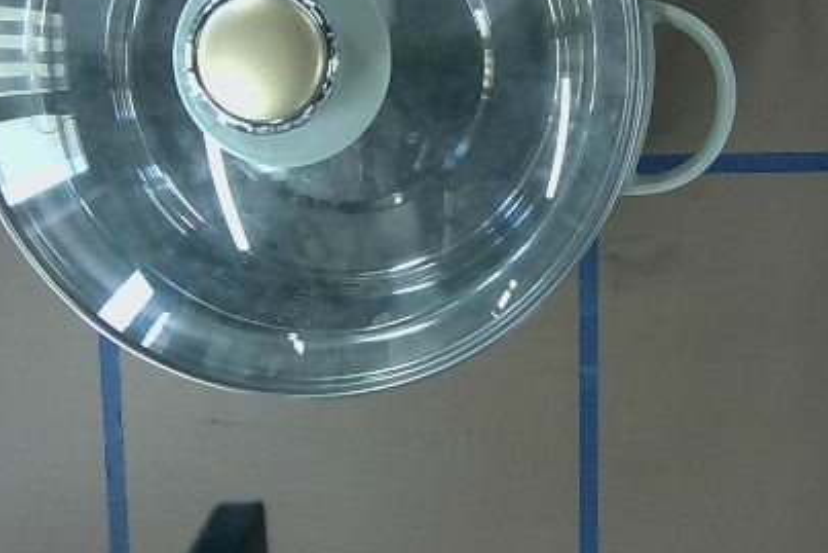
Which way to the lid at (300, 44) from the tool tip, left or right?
left
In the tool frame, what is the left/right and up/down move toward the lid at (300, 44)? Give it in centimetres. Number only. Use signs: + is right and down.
(-6, -8)
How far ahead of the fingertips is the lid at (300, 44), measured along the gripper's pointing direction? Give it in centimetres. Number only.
12
